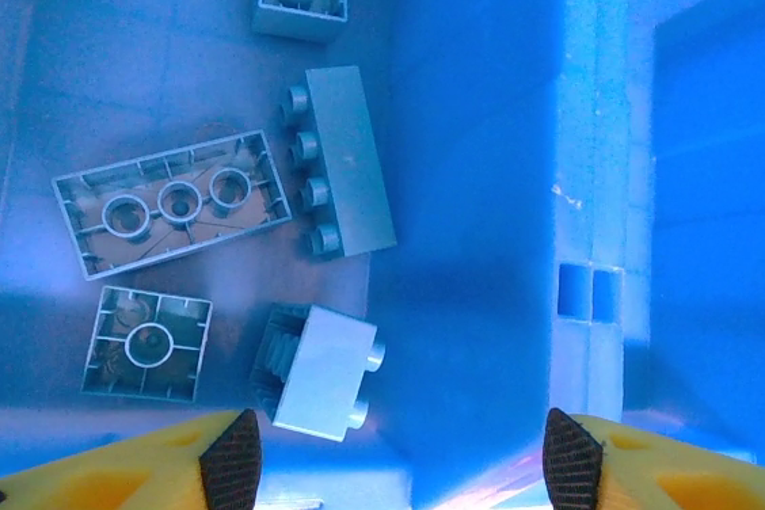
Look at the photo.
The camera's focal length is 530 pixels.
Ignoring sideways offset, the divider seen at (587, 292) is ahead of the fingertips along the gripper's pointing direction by 3.0 centimeters.
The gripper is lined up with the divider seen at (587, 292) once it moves 3.9 centimeters to the right and 1.3 centimeters up.
